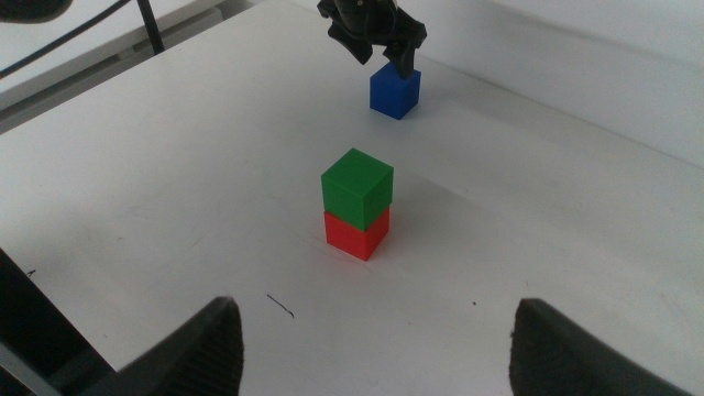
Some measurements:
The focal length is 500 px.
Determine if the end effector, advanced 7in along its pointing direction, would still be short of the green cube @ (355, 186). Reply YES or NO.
YES
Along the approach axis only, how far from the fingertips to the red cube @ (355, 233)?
Approx. 0.351m.
